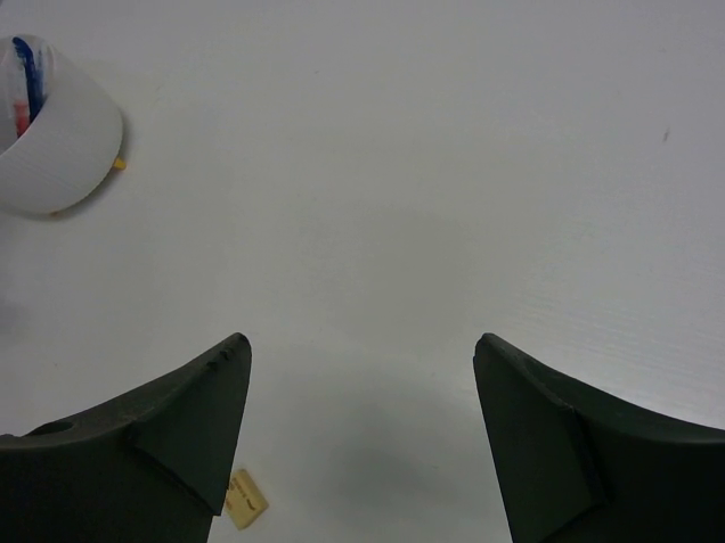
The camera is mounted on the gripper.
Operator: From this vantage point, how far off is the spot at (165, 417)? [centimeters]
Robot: about 8.6 cm
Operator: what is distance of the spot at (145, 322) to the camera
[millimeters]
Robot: about 385 mm
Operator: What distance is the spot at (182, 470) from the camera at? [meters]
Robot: about 0.093 m
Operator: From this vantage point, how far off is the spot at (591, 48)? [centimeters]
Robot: about 34.9 cm
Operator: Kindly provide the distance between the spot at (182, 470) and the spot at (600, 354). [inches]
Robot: about 10.3 in
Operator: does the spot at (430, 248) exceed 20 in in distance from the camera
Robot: nope
